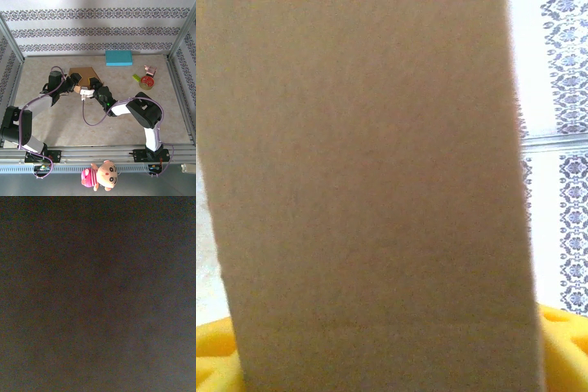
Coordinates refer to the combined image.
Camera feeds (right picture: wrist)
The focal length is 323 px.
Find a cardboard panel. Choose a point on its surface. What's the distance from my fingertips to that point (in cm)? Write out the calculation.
Where the fingertips would meet: at (410, 316), depth ≈ 9.4 cm
Cardboard panel: at (365, 196), depth ≈ 5.3 cm
Forward = object depth − fingertip depth = 5.3 − 9.4 = -4.1 cm
Right of the fingertips ≈ -0.8 cm
Down from the fingertips ≈ -3.5 cm
Total distance = √(forward² + right² + down²) = √((-4.1)² + (-0.8)² + (-3.5)²) = 5.4 cm
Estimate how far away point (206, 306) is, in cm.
19.9
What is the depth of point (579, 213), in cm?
72.6
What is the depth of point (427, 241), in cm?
5.3
